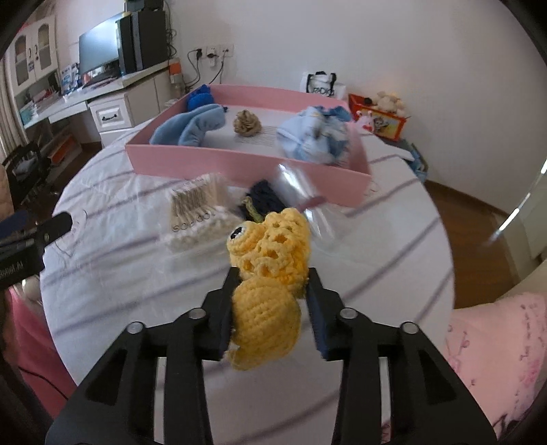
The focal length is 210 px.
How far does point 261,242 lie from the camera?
0.113 metres

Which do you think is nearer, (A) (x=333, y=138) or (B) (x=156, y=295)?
(B) (x=156, y=295)

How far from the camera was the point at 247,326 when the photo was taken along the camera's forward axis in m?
0.080

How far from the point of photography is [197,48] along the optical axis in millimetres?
933

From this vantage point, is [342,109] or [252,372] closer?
[252,372]

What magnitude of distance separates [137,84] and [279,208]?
1137mm

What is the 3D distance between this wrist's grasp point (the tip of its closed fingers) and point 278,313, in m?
0.045

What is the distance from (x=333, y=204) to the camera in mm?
223

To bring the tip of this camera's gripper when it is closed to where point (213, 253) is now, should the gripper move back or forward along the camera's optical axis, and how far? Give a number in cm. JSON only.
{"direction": "forward", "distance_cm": 4.3}

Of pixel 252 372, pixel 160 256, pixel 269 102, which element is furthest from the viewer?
pixel 269 102

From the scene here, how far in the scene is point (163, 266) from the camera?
16.0cm

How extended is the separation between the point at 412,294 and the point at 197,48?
1.510m

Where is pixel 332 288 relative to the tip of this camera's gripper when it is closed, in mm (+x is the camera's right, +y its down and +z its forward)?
(50, 19, 32)

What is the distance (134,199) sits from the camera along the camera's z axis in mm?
204

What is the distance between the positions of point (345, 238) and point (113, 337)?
227 mm

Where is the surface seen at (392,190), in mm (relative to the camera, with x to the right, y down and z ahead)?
(166, -42, 251)

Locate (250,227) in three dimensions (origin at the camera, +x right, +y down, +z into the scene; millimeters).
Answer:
(-11, 4, 118)

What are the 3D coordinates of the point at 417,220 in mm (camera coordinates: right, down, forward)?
(186, -1, 220)

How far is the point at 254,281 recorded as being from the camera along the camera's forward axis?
96 mm

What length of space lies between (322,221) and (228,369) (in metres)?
0.132

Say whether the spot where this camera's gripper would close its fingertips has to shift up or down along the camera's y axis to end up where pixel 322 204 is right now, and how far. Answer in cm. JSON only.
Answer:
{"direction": "up", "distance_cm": 5.0}

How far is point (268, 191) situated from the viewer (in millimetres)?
190

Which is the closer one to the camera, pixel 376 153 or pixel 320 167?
pixel 320 167

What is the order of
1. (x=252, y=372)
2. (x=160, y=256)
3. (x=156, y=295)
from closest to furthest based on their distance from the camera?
1. (x=252, y=372)
2. (x=156, y=295)
3. (x=160, y=256)

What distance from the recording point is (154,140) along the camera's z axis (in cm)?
20.3

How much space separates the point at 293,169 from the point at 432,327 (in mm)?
201

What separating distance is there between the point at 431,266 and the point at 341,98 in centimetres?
111.1
